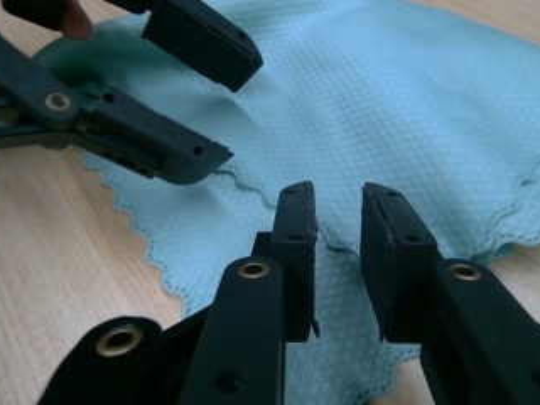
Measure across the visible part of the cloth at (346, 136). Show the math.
Real span ≈ 16.0 cm
Edges: (150, 262), (507, 34)
Span in pixels = sqrt((507 - 150)^2 + (262 - 34)^2) = 424 px
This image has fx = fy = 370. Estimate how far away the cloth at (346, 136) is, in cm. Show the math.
Distance = focal length * real span / span in pixels = 370 * 16.0 / 424 = 14.0 cm
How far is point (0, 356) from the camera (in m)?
0.109
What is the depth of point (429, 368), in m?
0.069
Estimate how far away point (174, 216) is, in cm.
13.1
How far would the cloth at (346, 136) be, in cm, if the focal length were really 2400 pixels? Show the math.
Distance = focal length * real span / span in pixels = 2400 * 16.0 / 424 = 90.6 cm
